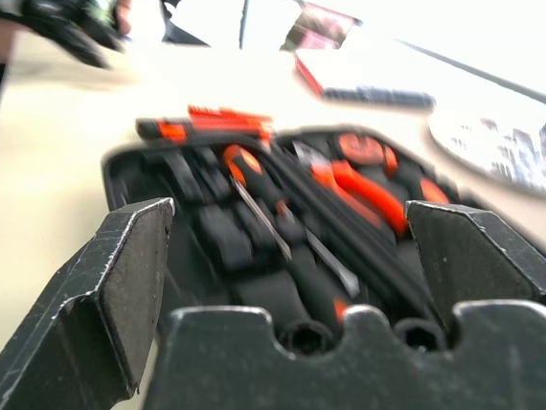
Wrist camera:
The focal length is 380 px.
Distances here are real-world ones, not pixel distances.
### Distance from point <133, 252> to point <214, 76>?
about 53.8 cm

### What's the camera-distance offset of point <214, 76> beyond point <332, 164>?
about 22.5 cm

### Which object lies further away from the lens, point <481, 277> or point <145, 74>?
point <145, 74>

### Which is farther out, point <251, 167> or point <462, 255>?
point <251, 167>

